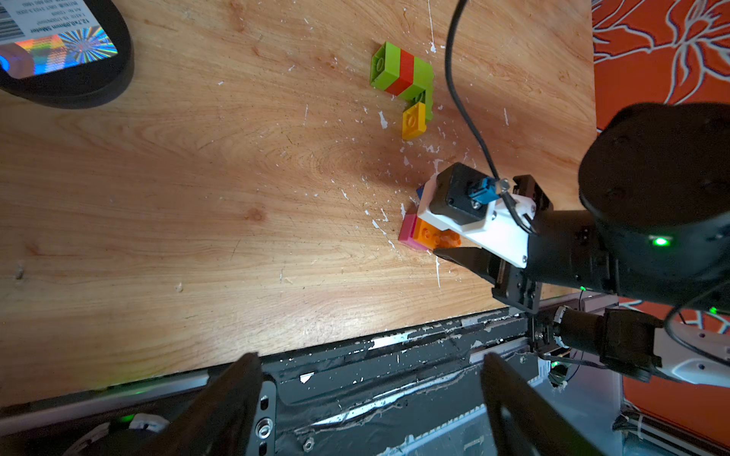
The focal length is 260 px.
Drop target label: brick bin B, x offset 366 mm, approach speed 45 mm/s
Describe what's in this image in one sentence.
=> A black and white robot arm reaches over a scuffed wooden tabletop toward some colorful toy bricks, with a second arm below it and a red surface with a white line pattern on the right.
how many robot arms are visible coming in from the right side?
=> Two
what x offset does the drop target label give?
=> 366 mm
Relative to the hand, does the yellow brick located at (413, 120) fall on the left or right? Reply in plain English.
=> From what I can see, right.
